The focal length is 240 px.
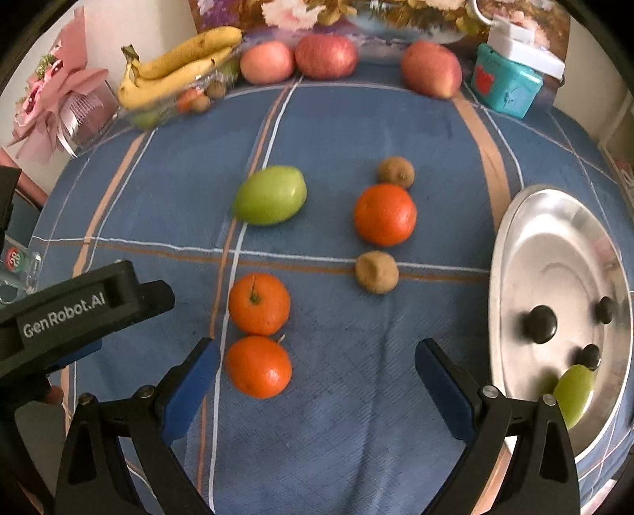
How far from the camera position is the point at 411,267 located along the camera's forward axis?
14.4 centimetres

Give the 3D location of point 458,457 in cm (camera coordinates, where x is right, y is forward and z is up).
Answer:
(9.0, 10.0, -11.7)

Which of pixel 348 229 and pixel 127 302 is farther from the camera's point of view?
pixel 348 229

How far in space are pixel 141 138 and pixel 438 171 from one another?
37.3 centimetres

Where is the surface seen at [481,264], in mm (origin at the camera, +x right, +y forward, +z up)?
(113, 139, 5)

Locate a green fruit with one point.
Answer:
[573, 391]

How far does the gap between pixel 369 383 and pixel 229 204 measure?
0.159 m

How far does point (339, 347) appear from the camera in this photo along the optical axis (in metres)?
0.135

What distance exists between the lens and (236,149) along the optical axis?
195 millimetres

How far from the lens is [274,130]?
197mm

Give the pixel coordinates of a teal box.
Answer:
[507,85]

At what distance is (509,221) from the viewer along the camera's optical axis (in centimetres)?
11.6

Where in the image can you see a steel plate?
[555, 253]

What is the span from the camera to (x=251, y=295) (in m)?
0.123

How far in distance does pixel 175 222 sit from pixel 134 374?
0.429ft

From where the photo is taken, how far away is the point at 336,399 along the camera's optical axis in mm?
125

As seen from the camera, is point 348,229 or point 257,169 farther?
point 257,169

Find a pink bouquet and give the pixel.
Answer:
(55, 103)

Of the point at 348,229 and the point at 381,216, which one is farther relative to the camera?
the point at 348,229

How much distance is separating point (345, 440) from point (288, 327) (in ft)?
0.252

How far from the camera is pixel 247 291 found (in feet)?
0.408

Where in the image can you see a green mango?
(269,195)
